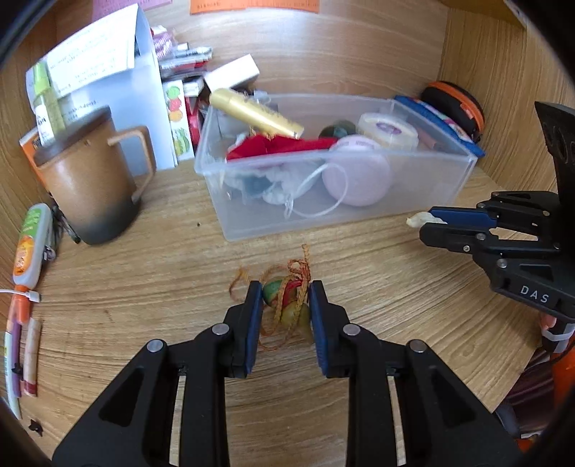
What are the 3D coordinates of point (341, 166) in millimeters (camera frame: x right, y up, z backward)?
(36, 44, -140)

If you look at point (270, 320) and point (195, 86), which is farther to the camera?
point (195, 86)

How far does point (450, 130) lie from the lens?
0.272 m

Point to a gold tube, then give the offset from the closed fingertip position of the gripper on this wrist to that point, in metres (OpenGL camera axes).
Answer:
(255, 113), offset (-0.030, 0.148, -0.057)

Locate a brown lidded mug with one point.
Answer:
(90, 180)

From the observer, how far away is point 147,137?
0.483 ft

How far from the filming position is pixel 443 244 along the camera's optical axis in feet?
0.411

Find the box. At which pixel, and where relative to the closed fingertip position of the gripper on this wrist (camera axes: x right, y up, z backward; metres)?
(230, 201), offset (-0.038, 0.055, -0.012)

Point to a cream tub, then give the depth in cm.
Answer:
(388, 131), 19.0 cm

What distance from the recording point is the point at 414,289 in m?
0.150

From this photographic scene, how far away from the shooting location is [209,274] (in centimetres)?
15.6

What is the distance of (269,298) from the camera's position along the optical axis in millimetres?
124

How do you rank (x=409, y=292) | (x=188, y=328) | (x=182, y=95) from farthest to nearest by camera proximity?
(x=182, y=95) → (x=409, y=292) → (x=188, y=328)

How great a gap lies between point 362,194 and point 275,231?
0.250 ft

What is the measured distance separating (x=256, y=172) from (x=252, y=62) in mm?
222

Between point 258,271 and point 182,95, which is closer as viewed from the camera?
point 258,271

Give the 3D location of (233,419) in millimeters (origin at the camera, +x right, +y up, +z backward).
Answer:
(-31, -107, -90)

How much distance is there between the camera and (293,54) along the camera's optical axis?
0.937 feet

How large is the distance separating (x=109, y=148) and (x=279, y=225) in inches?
6.44

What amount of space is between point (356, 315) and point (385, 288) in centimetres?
3.4

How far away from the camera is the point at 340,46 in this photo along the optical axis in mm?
285

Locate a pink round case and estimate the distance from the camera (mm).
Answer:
[356, 172], 148 mm

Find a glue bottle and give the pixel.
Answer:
[29, 252]
